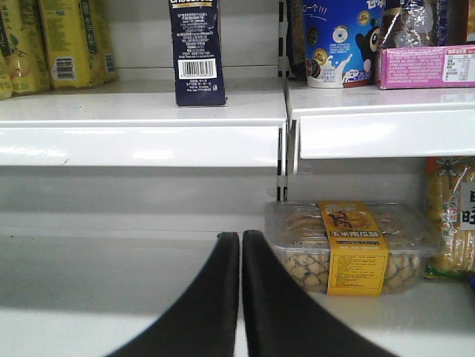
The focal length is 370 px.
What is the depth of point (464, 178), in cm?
53.7
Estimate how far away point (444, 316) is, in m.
0.47
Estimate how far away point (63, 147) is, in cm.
27.1
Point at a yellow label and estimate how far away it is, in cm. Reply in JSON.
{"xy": [358, 247], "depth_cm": 47.5}
